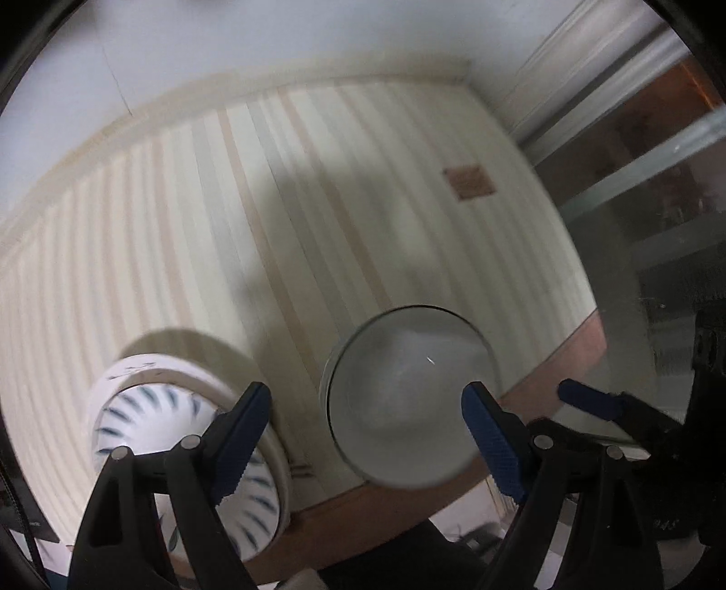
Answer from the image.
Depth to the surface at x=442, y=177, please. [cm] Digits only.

32.0

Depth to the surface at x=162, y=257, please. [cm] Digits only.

22.4

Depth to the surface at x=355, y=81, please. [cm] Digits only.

31.6

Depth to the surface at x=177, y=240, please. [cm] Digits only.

23.1

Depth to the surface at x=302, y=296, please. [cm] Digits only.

25.4

